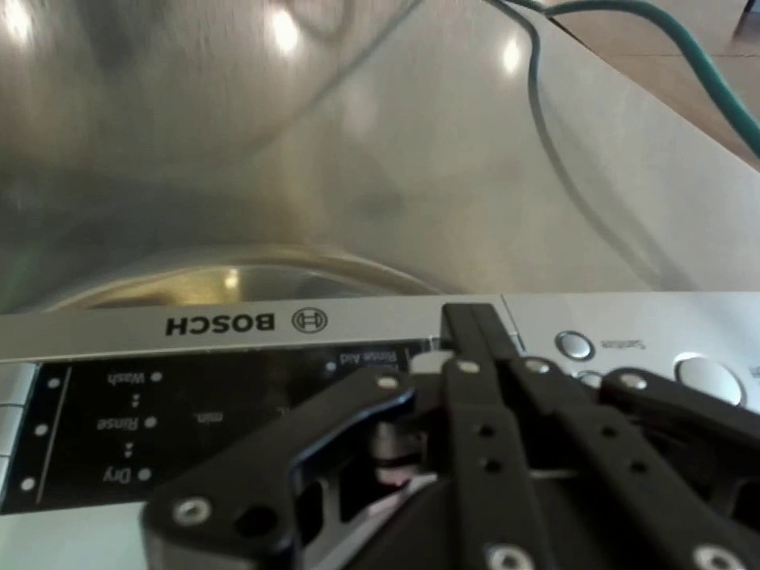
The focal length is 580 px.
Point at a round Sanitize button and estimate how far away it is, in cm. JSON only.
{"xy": [574, 345], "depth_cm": 19.6}
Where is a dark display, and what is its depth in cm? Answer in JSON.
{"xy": [214, 420], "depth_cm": 16.6}
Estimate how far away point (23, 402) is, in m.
0.16
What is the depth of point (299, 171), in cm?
31.1
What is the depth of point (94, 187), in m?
0.28
